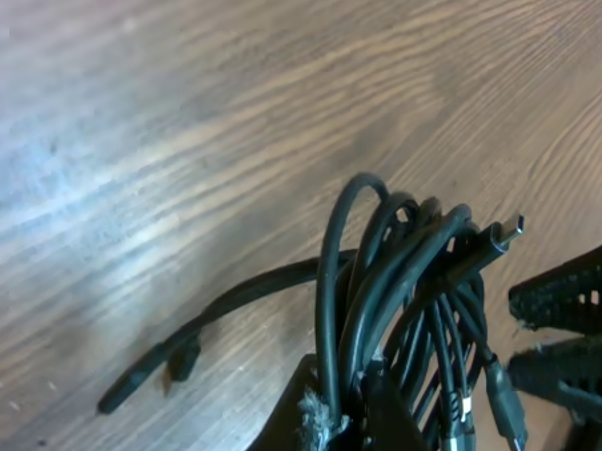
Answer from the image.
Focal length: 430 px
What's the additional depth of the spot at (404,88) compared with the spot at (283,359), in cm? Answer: 7.1 centimeters
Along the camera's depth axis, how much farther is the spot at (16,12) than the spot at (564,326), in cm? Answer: 4.3 centimeters
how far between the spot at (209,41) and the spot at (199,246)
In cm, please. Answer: 11.1 centimeters
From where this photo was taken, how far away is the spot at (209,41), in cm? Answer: 24.0 centimeters
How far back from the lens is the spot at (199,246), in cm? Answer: 22.3 centimeters
